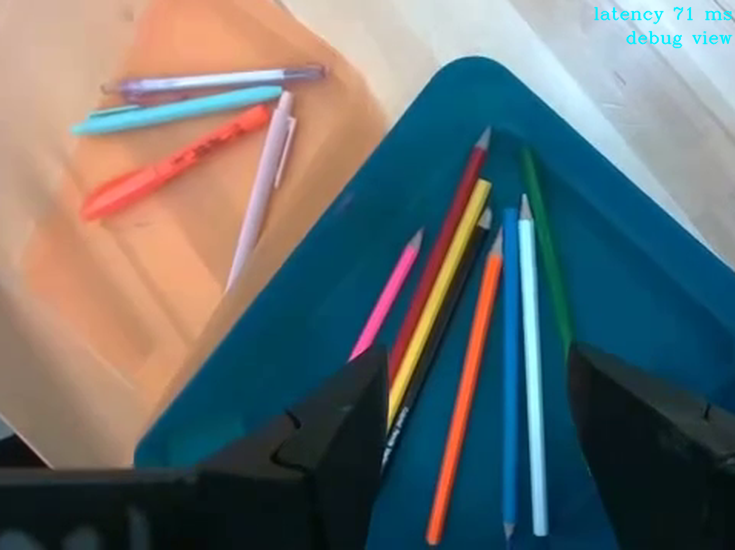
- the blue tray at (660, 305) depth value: 236 mm
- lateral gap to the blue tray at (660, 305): right by 99 mm
